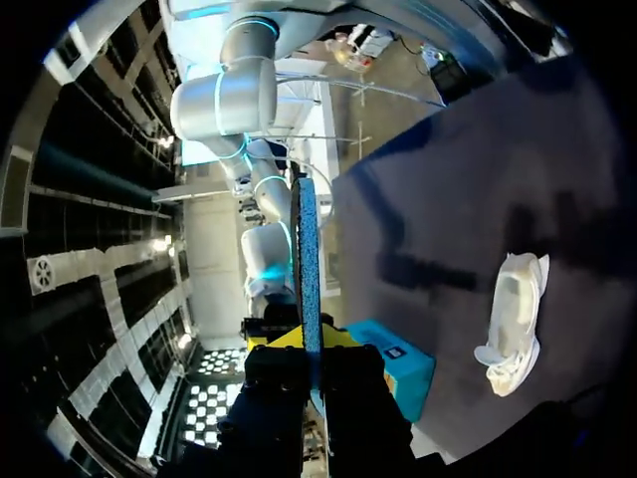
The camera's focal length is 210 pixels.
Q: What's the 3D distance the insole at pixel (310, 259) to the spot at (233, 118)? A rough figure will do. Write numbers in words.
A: thirty centimetres
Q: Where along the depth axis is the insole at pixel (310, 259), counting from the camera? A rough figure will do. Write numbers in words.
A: eight centimetres
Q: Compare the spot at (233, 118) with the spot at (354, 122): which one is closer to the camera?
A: the spot at (233, 118)
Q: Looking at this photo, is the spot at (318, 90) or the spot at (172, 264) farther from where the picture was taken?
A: the spot at (172, 264)
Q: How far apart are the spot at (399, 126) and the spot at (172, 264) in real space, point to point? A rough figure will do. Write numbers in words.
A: eight hundred forty-six centimetres
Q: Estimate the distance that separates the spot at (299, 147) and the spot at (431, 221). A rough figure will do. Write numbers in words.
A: three hundred eighty-seven centimetres
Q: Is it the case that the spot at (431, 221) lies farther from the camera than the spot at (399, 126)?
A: no
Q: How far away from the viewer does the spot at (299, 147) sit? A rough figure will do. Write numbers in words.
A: three hundred eighty-two centimetres
